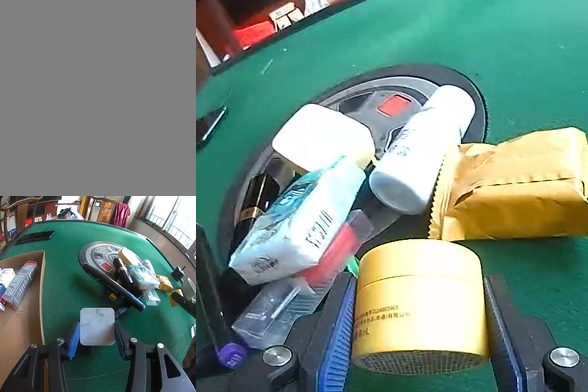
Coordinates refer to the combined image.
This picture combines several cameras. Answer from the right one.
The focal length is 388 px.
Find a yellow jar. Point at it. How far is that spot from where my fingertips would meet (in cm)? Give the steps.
Where the fingertips would meet: at (419, 298), depth ≈ 12.9 cm
Yellow jar: at (420, 303), depth ≈ 9.6 cm
Forward = object depth - fingertip depth = 9.6 - 12.9 = -3.3 cm
Right of the fingertips ≈ 0.0 cm
Down from the fingertips ≈ -0.8 cm
Straight-line distance = √(forward² + right² + down²) = √((-3.3)² + 0.0² + (-0.8)²) = 3.4 cm
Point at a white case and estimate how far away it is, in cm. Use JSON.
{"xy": [322, 139], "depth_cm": 23.5}
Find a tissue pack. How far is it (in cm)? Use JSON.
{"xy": [297, 222], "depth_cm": 16.5}
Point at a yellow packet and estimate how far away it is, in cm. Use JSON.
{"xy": [517, 185], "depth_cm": 15.7}
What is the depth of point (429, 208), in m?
0.208
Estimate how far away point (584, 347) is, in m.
0.129
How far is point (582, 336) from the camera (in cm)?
13.2
